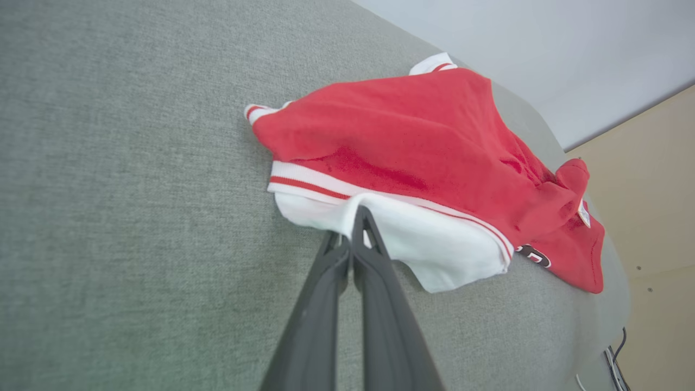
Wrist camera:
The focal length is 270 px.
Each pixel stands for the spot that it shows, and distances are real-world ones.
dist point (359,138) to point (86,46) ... 137 mm
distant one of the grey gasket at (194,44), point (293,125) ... not in view
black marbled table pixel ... no black marbled table visible
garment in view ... yes
